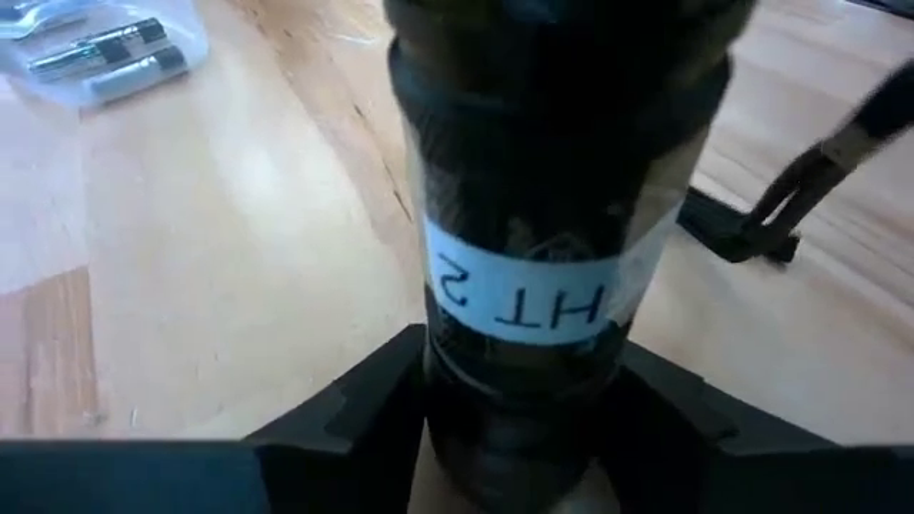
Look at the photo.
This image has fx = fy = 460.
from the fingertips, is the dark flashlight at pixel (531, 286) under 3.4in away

Yes.

